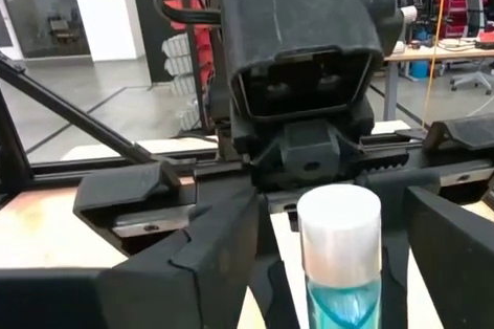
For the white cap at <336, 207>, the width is 21 millimetres.
